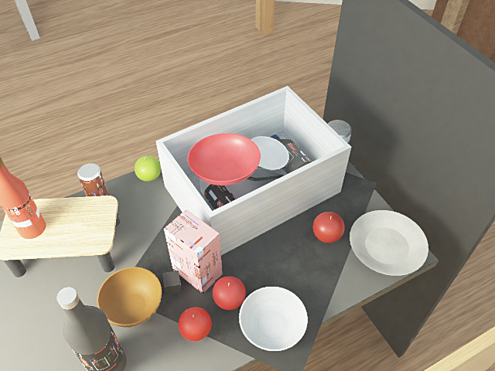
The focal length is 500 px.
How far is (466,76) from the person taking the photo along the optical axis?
1018 millimetres

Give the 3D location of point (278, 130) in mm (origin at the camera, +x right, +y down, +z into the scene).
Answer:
(86, -155, 1395)

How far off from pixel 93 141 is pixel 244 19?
4.258 ft

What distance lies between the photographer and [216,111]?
101.58 inches

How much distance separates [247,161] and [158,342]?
0.463 meters

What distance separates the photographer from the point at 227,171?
1194 mm

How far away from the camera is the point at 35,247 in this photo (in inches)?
42.72

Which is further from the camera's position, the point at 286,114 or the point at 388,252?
the point at 286,114

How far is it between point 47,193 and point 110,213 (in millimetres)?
1238

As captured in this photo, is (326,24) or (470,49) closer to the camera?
(470,49)

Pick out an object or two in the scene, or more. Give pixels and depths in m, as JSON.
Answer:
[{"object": "can", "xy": [92, 180], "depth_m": 1.154}, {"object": "bowl", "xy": [273, 318], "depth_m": 1.071}]

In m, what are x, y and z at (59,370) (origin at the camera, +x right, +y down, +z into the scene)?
(-0.379, 0.374, 1.004)

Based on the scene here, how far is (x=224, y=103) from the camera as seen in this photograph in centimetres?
262.2

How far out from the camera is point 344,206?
1267 mm

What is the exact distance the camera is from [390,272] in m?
1.127

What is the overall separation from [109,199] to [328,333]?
3.414ft

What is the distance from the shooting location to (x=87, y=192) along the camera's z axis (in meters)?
1.190

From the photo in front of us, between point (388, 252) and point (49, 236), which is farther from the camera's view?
point (388, 252)
